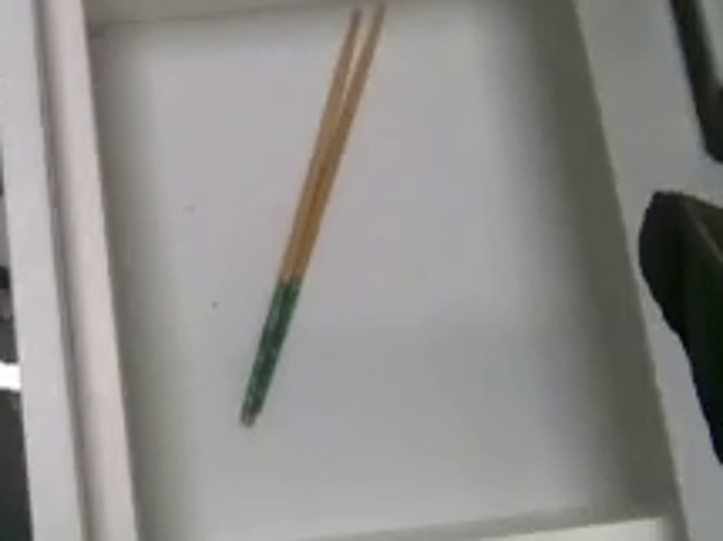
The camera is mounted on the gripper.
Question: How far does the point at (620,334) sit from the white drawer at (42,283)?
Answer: 0.323 metres.

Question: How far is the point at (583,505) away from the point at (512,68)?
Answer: 0.234 metres.

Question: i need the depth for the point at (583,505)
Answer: 0.581 metres.

